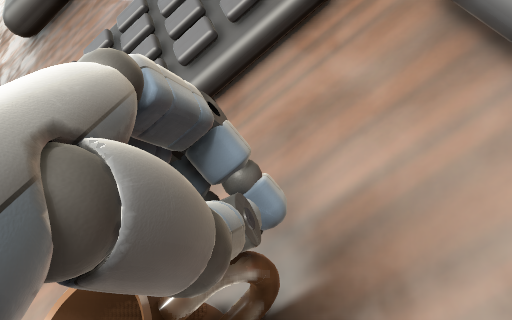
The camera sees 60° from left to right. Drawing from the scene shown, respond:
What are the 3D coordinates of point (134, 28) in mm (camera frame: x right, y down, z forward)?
(-90, -97, 329)

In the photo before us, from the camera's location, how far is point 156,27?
0.330 m

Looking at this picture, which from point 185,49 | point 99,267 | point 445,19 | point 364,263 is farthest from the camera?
point 185,49

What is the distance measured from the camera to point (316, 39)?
246mm

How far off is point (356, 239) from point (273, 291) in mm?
40

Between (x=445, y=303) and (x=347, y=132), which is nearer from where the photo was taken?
(x=445, y=303)

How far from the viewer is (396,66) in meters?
0.205

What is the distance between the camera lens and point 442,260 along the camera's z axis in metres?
0.154

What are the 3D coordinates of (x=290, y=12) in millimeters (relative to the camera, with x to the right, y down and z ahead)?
(19, -83, 250)

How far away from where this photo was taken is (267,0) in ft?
0.851

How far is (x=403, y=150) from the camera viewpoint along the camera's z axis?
0.183m

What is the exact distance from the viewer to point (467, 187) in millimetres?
160

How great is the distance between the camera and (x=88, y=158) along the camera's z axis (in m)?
0.073

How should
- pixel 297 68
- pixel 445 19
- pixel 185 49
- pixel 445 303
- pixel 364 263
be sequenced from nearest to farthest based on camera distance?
1. pixel 445 303
2. pixel 364 263
3. pixel 445 19
4. pixel 297 68
5. pixel 185 49

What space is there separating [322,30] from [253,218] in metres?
0.145

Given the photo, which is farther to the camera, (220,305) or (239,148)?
(220,305)

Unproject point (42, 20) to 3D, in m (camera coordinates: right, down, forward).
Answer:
(-0.260, -0.170, 0.543)

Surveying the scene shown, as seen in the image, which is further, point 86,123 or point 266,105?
point 266,105

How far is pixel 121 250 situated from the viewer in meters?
0.074

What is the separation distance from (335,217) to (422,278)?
1.72 inches

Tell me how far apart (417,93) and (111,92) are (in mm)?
140

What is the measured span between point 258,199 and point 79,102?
8.0cm

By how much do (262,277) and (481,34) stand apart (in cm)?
13.5
